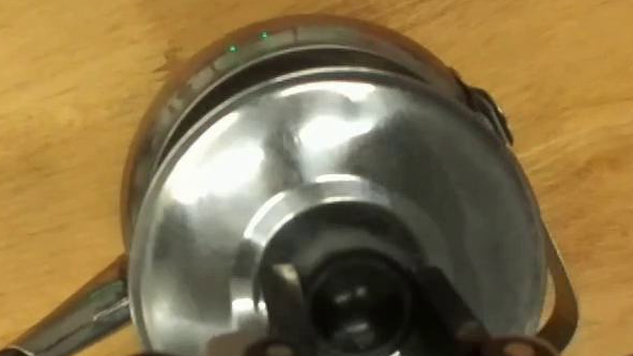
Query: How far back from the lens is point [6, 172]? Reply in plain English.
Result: Its depth is about 274mm.
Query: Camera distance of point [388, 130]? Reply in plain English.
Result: It's about 174mm away.
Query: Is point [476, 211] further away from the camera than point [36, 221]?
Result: No.
